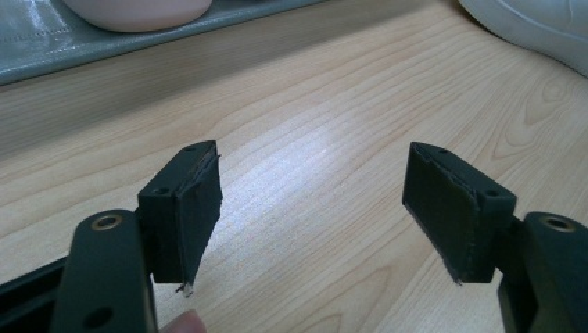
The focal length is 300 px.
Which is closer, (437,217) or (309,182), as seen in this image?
(437,217)

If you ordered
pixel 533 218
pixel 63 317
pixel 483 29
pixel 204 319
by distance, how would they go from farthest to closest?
pixel 483 29 → pixel 204 319 → pixel 533 218 → pixel 63 317

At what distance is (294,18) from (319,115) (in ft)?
0.338

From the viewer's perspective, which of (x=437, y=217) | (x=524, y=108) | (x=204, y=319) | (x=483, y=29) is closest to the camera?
(x=437, y=217)

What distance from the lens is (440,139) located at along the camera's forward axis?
231 millimetres

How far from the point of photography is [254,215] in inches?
6.33

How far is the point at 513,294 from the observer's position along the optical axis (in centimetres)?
6.7

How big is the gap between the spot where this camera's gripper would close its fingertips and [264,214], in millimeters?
62

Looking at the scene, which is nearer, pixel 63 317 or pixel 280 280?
pixel 63 317

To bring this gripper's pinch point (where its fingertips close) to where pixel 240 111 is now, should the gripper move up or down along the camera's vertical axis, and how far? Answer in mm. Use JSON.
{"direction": "up", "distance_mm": 37}

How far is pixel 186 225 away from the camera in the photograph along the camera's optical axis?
76 mm

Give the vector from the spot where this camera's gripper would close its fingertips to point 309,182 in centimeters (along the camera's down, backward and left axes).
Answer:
(0.7, -6.9, 0.0)

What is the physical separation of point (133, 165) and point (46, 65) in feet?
0.258

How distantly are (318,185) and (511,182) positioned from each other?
15.8 cm

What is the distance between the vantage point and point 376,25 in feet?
0.933

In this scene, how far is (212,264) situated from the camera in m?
0.143

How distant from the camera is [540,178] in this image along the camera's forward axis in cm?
23.9

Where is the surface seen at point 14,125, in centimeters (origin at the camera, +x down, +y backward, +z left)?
(-2.1, -15.0, 14.0)

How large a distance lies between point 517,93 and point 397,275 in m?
0.246

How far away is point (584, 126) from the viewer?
0.971 feet

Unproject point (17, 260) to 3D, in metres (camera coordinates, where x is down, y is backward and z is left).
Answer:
(0.039, -0.124, 0.115)

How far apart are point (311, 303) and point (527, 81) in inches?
12.82

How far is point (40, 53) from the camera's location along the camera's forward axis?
0.554 ft

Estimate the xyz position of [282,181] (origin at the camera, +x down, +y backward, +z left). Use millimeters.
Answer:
(8, -176, 7)

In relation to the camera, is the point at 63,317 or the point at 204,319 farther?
the point at 204,319

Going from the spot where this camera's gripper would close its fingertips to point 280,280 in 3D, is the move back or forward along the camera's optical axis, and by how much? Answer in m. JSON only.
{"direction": "forward", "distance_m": 0.036}

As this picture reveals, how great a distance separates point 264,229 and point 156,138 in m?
0.079
